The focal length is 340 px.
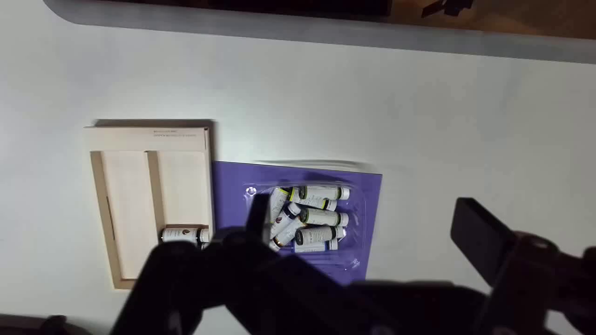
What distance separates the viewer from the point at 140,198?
1.841ft

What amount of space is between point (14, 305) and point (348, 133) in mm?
680

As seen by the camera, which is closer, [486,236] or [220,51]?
[486,236]

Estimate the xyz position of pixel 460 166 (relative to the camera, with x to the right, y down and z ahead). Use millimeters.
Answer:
(264, -5, 562)

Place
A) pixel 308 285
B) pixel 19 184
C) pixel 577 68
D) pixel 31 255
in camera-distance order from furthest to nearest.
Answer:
pixel 31 255, pixel 19 184, pixel 577 68, pixel 308 285

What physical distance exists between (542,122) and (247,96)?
468 millimetres

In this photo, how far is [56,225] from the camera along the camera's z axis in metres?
0.579

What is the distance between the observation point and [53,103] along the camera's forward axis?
518mm

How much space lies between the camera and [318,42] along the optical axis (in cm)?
50.2

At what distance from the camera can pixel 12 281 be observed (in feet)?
2.009

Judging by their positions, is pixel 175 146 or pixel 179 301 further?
pixel 175 146

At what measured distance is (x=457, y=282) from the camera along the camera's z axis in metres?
0.629

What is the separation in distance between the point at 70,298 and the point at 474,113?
77.0cm

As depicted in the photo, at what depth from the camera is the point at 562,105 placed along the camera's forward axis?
0.537 metres

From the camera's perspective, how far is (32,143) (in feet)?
1.760

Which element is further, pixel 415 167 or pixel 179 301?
pixel 415 167

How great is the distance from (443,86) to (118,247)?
0.596 m

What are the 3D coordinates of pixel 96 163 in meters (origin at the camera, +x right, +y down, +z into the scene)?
(-0.316, -0.010, 0.532)

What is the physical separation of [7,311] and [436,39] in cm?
87.8

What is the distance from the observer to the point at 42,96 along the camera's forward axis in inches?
20.30

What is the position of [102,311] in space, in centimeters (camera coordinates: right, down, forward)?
(-36.5, 26.4, 63.3)

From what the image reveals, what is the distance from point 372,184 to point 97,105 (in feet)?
1.464

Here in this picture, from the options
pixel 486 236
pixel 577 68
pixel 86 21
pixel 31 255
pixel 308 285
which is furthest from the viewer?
pixel 31 255
